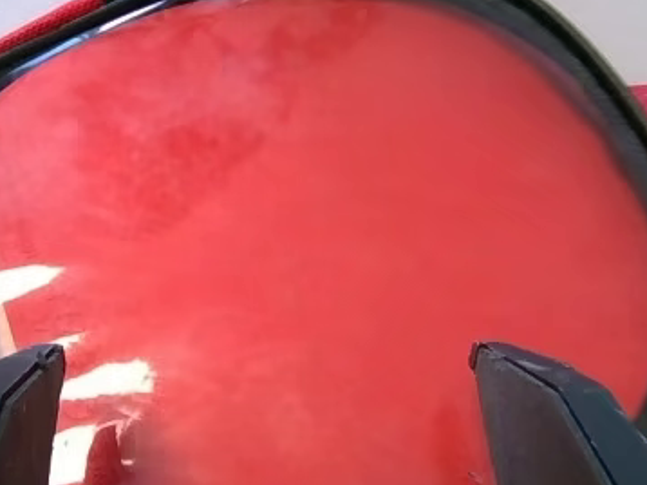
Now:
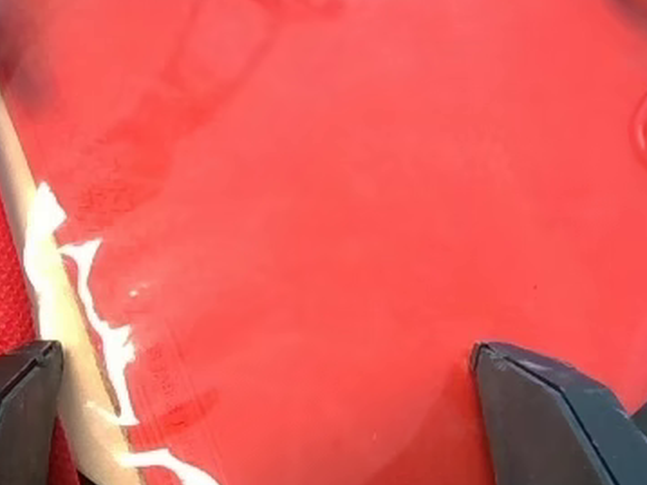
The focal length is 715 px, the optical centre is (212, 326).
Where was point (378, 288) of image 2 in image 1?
[291, 391]
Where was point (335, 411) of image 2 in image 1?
out of view
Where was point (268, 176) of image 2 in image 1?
[197, 295]
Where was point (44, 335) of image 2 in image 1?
out of view
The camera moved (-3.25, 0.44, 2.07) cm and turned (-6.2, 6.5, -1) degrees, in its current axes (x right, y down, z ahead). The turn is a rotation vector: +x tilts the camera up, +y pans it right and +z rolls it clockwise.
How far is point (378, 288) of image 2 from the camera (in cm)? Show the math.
In image 1: (291, 391)
Lens distortion: small
Corrected for the turn = (291, 391) rotated by (6.2, -6.5, 1) degrees = (209, 314)
Shift in x = 209 - 378 = -169 px
Pixels from centre = 209 - 212 = -3 px
Depth = (focal length · move right - pixels from centre · move ahead) / shift = (715 · (-3.25) - (-3) · 2.07) / (-169) = (-2323.75 - (-6.21)) / (-169) = -2317.54 / (-169) = 13.7 cm
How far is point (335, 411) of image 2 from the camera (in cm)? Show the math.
In image 1: out of view, so can't triangulate
Estimated depth ≈ 13.0 cm
